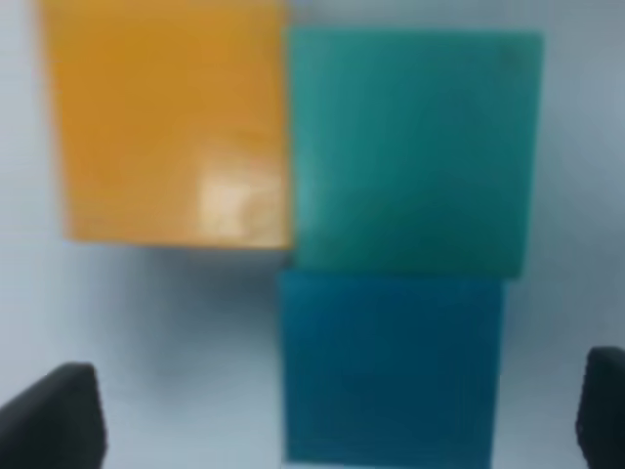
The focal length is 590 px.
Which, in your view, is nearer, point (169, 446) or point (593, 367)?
point (593, 367)

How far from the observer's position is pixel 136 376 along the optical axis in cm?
16.3

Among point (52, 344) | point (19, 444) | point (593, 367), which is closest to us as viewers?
point (19, 444)

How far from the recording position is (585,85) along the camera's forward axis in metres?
0.140

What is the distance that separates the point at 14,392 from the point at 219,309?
0.204ft

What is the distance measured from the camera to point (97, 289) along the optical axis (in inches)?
6.25

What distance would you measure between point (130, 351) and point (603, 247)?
0.409 feet

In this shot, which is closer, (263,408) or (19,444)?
(19,444)

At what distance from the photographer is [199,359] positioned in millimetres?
161

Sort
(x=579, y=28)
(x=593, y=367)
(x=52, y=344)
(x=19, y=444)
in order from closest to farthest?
(x=19, y=444) → (x=593, y=367) → (x=579, y=28) → (x=52, y=344)

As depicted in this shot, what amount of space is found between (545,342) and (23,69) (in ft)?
0.482

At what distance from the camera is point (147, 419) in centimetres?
16.5

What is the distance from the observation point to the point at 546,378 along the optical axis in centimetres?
15.5

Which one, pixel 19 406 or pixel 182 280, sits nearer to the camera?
pixel 19 406

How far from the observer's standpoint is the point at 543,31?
138mm

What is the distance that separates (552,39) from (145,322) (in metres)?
0.123

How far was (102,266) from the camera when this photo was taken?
157mm

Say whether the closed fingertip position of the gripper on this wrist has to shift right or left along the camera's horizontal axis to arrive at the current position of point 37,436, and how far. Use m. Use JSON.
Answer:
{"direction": "left", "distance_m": 0.046}

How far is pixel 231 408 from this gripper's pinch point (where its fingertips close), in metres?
0.053

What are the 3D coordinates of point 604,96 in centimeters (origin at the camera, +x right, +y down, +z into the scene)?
(6.7, -3.2, 14.0)

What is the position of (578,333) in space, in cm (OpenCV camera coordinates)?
(6.7, 2.5, 15.2)

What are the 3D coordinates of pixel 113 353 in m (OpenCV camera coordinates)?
(-0.054, 0.032, 0.162)

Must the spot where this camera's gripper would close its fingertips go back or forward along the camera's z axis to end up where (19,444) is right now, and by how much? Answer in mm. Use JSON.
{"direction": "back", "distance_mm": 30}

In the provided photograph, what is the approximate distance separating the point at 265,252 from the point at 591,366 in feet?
0.261

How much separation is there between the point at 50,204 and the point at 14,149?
0.016 m

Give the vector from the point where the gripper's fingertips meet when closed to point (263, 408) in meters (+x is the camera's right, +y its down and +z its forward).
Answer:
(-0.017, 0.018, 0.043)

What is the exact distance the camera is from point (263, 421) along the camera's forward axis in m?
0.164
